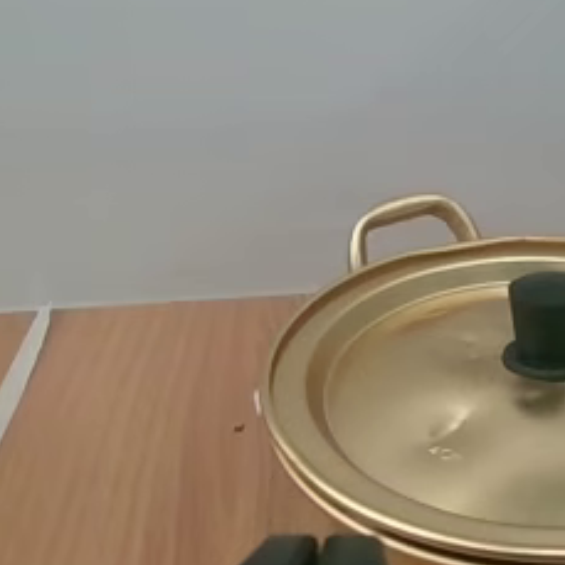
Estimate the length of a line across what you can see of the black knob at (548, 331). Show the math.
True size ≈ 3.2 cm
Opposite edges: (548, 272), (548, 383)
Apparent size = 383 - 272 = 111 px
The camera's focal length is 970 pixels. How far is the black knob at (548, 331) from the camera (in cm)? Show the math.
Distance from the camera = focal length · true size / apparent size = 970 · 3.2 / 111 = 28.0 cm
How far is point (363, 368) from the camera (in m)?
0.301
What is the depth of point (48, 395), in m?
0.422
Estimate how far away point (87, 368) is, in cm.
44.2
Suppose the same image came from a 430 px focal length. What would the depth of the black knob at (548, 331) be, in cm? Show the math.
Distance from the camera = focal length · true size / apparent size = 430 · 3.2 / 111 = 12.4 cm
